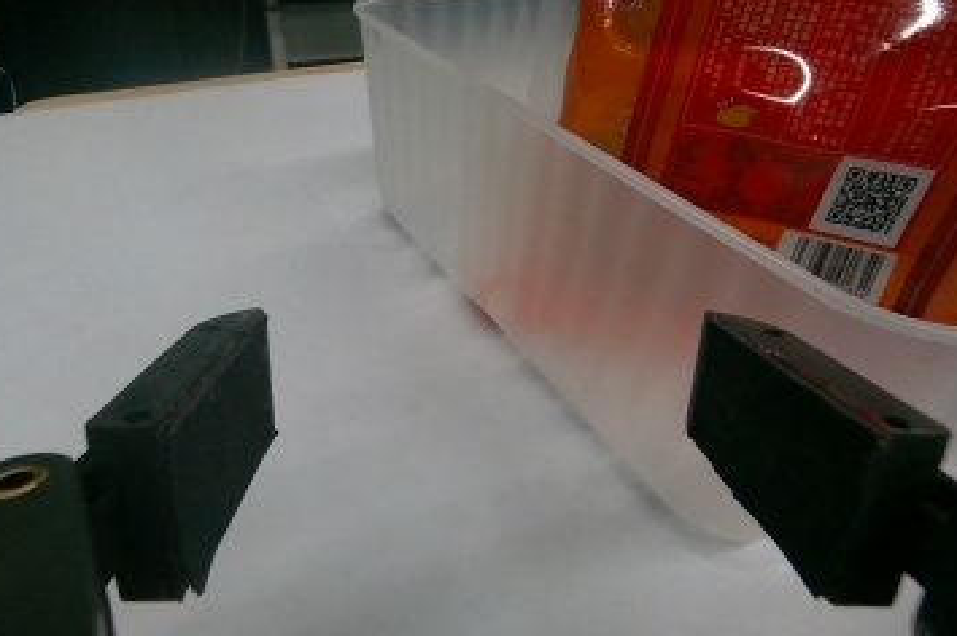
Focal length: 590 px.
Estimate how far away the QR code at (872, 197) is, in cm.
18.4
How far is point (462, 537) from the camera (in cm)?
17.0
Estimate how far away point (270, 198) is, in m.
0.300
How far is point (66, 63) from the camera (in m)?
1.581
